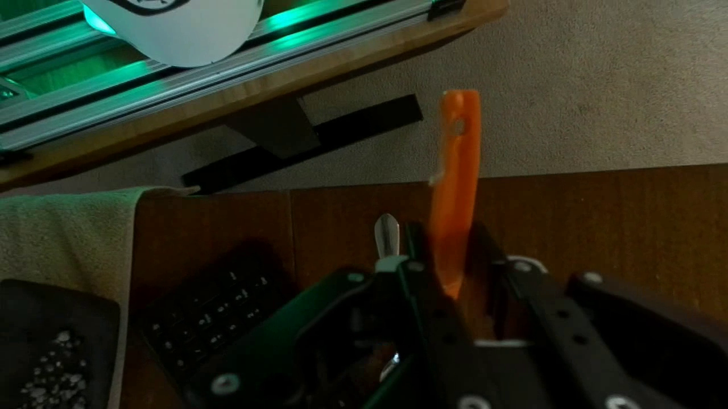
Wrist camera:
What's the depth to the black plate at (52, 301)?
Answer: 352 millimeters.
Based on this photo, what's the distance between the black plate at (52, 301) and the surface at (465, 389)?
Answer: 402 millimeters.
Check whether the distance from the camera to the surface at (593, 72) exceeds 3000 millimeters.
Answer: No.
